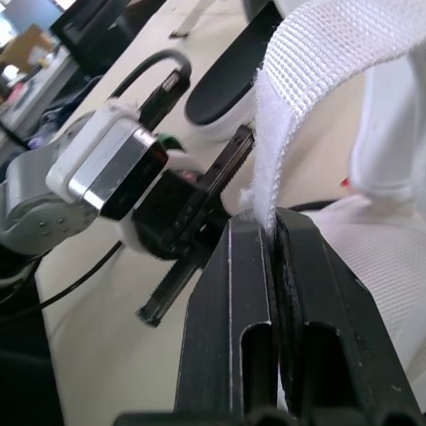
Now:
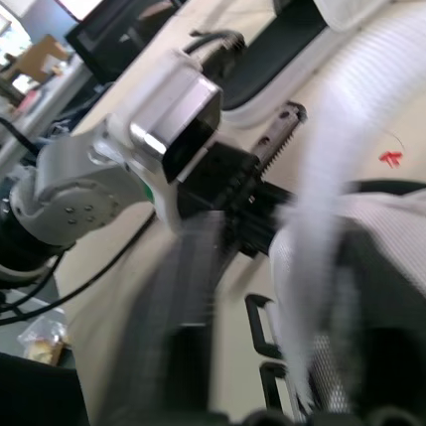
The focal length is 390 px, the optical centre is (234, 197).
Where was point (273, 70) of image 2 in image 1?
[243, 83]
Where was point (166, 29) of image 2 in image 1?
[147, 27]
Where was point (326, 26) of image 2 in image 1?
hidden
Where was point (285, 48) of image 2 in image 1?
[255, 60]
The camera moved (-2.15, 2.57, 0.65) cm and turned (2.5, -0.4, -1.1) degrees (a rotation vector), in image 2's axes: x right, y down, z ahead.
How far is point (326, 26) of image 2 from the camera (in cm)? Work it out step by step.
Same point in image 1: hidden, so can't triangulate
Depth ≈ 32.0 cm
